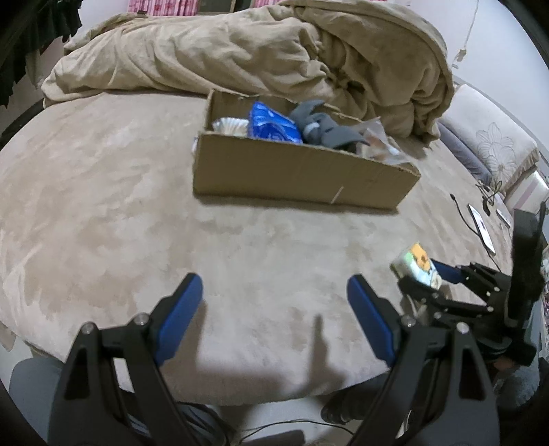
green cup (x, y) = green cup not found
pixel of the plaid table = not visible
blue packet (x, y) = (271, 123)
the rumpled beige duvet at (257, 51) z distance from camera (cm) = 30
